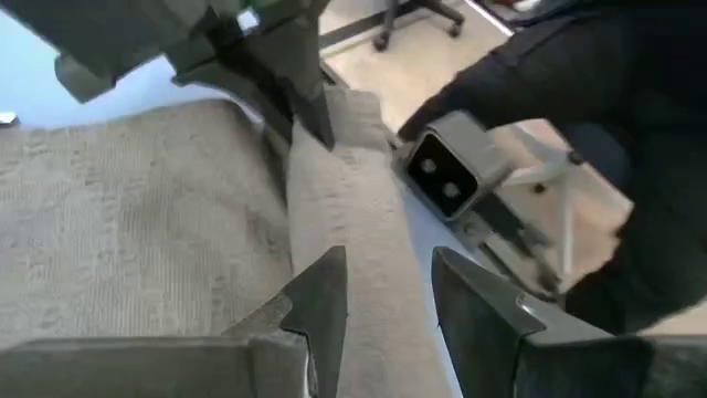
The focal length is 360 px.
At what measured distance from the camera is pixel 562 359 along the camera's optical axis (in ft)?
0.16

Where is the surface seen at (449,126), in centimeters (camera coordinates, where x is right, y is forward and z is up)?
(5.0, 19.2, 4.1)

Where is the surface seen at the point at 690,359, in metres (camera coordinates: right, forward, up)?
(0.033, 0.035, -0.016)

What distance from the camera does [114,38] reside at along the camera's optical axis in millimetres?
121

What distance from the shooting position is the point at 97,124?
208mm

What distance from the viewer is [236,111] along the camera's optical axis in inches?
8.94

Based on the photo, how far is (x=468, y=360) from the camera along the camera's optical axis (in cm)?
7.9

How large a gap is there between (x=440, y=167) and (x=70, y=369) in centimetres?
18.6

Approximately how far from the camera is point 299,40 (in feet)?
0.56

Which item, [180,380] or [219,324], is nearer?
[180,380]

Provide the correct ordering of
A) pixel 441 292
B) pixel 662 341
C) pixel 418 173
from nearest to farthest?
pixel 662 341 < pixel 441 292 < pixel 418 173

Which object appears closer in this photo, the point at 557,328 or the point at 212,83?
the point at 557,328

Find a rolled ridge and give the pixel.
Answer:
[354, 221]

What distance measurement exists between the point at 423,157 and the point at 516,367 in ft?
0.51

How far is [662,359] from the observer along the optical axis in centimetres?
3.5

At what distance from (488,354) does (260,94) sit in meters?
0.17

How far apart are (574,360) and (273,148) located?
199mm

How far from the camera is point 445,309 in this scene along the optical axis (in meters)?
0.09
